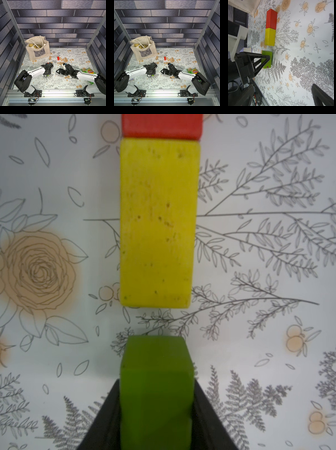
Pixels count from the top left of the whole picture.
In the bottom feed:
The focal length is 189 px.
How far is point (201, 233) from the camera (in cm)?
10.2
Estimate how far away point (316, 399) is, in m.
0.120
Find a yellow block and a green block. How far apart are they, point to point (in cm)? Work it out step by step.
Yellow block: pixel (157, 222), depth ≈ 7.3 cm
Green block: pixel (156, 369), depth ≈ 7.4 cm
Difference in the image plane ≈ 5.4 cm
Depth difference = 7.4 - 7.3 = 0.1 cm
Total distance = √(difference in the image plane² + depth difference²) = √(5.4² + 0.1²) = 5.4 cm
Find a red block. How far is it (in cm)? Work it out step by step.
Position in the image: (162, 126)
Edge pixels: (121, 127), (202, 127)
Size in the image = 202 - 121 = 81 px
Actual size ≈ 2.9 cm
Depth = focal length · actual size / size in the image = 189 · 2.9 / 81 = 6.8 cm
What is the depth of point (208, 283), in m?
0.107
